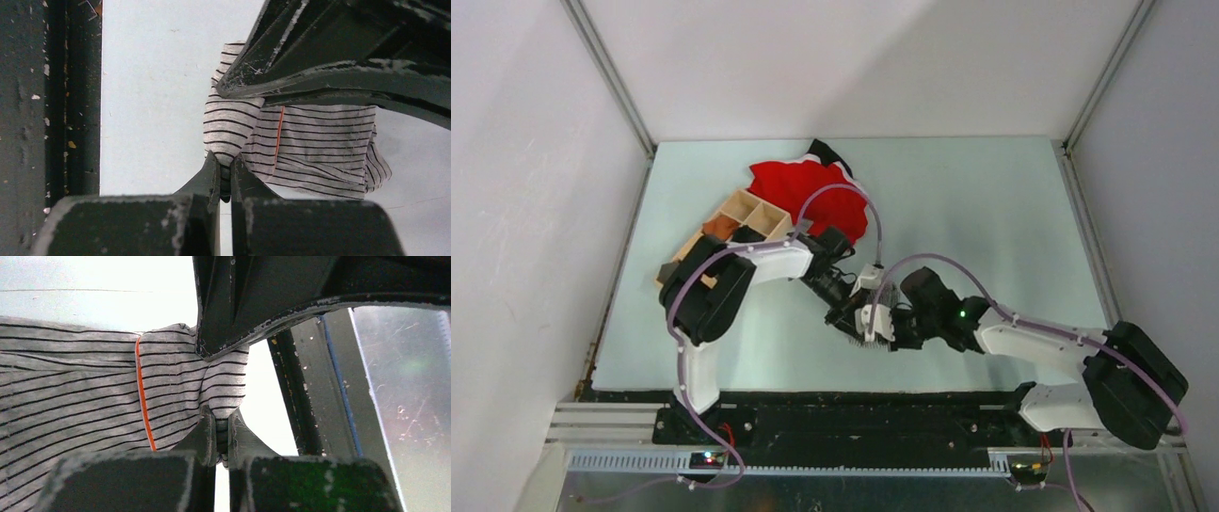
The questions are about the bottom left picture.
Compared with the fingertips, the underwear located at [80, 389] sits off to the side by 8.6 centimeters left.
